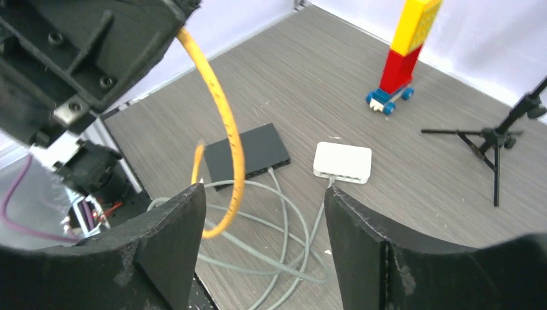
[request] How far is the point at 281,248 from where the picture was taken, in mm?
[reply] Depth: 475 millimeters.
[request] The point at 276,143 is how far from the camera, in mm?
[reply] I'd estimate 568 millimeters.
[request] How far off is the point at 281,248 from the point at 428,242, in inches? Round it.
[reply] Around 17 inches, point to point.
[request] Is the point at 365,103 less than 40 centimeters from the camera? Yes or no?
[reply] No.
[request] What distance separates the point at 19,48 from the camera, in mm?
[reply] Roughly 149 millimeters.
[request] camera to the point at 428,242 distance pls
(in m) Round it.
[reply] Looks like 0.07 meters.
